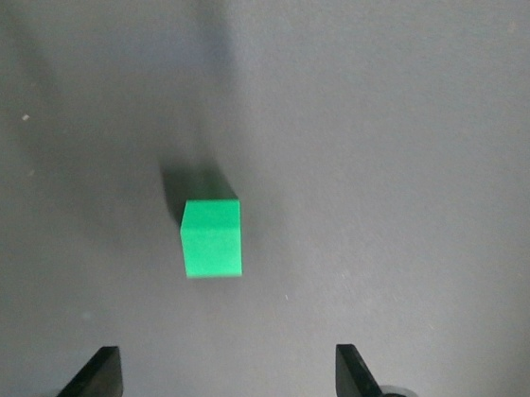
What direction, left or right, puts the gripper in line with the cube at (213, 239)? left
In gripper-forward terms, how far away is the cube at (213, 239) from the tips? I need it in cm. Roughly is fine. Write numbers in words. five centimetres
